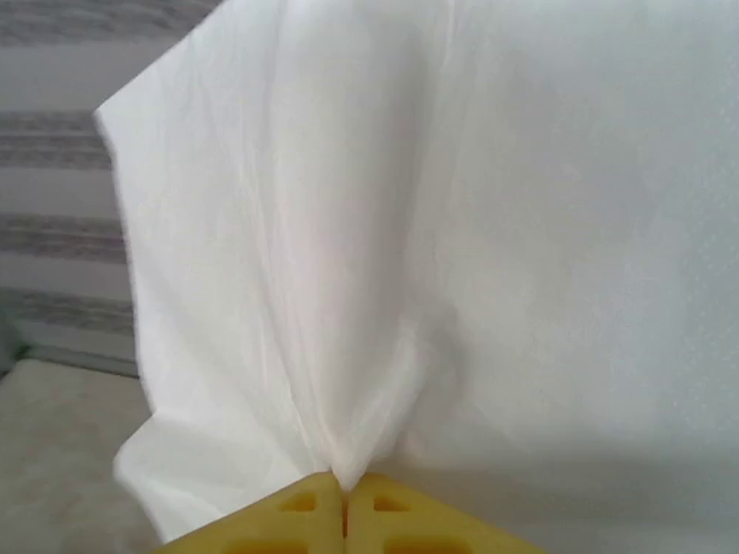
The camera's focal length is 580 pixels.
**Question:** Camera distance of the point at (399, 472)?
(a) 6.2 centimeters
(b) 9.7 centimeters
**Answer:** b

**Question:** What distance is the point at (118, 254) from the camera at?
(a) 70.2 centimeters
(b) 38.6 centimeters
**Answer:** a

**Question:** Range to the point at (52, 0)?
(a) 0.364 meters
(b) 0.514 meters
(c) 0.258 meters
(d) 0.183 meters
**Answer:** b

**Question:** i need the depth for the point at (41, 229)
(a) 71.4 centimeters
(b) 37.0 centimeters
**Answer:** a

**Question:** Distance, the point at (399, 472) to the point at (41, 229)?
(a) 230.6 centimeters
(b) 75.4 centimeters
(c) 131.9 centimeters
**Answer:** b

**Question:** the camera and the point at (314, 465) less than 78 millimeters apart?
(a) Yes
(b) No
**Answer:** b

